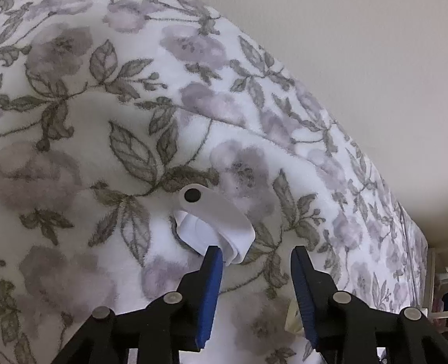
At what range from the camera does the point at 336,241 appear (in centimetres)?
24.8

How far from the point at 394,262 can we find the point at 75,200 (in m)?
0.44

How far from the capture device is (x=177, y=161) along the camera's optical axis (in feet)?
0.59

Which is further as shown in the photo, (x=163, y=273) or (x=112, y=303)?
(x=163, y=273)

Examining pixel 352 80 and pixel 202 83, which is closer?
pixel 202 83

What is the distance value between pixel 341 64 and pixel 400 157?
200 millimetres

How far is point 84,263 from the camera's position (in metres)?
0.13

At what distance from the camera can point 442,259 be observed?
49.2 centimetres

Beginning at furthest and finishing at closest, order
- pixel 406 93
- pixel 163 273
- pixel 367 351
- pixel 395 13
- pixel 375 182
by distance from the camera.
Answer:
pixel 375 182 → pixel 406 93 → pixel 395 13 → pixel 163 273 → pixel 367 351

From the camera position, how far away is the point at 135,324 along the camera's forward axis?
6.7 centimetres

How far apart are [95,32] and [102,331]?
0.23 metres

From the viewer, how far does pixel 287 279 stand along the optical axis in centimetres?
19.9

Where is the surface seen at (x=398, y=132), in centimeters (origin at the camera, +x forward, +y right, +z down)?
(30.0, 27.0, -8.2)

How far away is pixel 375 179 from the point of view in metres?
0.34

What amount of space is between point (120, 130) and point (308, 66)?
9.92 inches

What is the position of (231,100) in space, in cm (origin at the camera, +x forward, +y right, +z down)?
(22.8, 0.6, -8.0)

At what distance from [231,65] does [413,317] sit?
26.4 cm

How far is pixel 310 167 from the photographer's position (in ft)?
0.83

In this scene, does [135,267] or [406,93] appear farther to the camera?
[406,93]

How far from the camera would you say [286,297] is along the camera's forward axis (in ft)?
0.63

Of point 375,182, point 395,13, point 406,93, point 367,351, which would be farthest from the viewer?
point 375,182

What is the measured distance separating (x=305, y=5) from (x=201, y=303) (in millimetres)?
318

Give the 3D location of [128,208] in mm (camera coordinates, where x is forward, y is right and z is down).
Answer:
(149, -63, 17)
